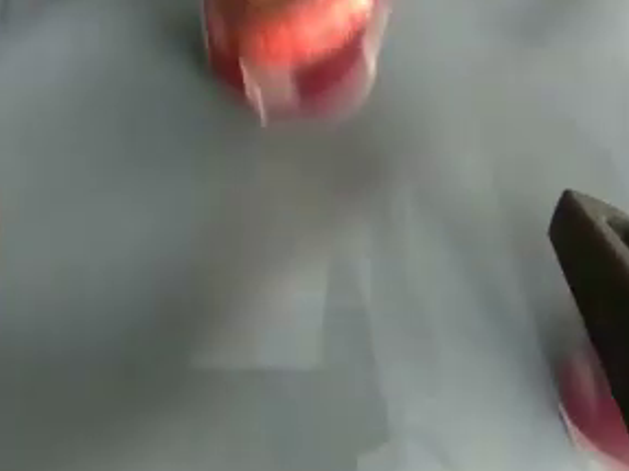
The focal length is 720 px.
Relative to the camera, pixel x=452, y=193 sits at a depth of 25.6 cm.
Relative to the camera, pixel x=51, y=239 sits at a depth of 24.1 cm.
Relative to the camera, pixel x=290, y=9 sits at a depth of 21.8 cm.
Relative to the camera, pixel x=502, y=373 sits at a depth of 22.8 cm.
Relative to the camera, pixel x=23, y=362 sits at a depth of 22.1 cm.
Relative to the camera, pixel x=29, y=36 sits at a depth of 28.2 cm.
